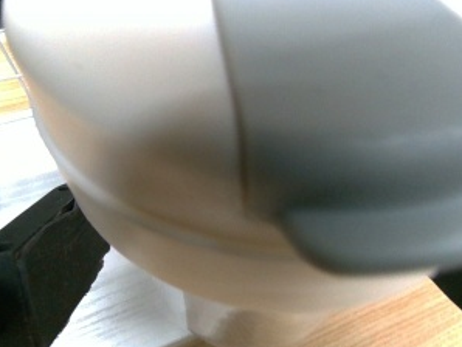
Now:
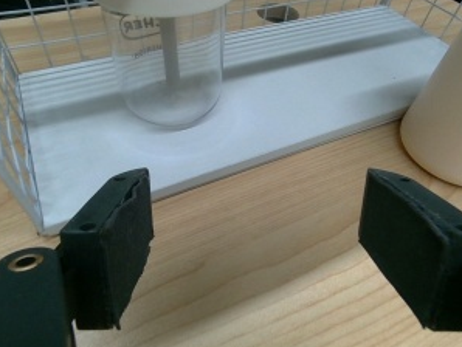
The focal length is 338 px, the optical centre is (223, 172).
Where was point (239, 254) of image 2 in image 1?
out of view
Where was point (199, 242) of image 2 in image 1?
out of view
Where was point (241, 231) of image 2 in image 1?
out of view
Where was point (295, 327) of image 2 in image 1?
out of view
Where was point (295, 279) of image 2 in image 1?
out of view
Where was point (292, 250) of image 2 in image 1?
out of view
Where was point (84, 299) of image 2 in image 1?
on the gripper
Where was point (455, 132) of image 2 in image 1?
out of view
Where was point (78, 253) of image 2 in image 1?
on the gripper
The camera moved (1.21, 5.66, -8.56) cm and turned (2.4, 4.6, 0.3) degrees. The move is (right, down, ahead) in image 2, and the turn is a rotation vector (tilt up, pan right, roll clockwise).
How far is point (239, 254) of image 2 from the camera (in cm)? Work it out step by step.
In image 1: out of view, so can't triangulate
Depth ~ 19.9 cm
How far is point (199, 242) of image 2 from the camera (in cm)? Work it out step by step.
In image 1: out of view, so can't triangulate
Depth ~ 20.2 cm
